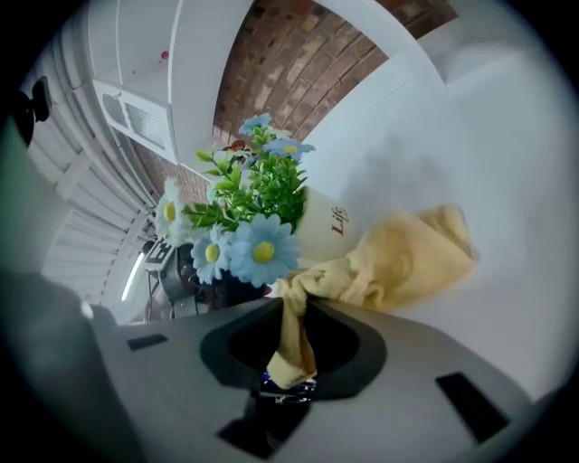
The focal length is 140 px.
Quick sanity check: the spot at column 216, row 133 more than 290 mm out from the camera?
yes
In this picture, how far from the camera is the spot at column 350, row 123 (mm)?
378
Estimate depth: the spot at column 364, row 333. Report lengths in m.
0.053
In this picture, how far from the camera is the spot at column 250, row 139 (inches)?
25.9
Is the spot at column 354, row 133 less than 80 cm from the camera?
yes
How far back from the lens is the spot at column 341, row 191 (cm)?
26.6
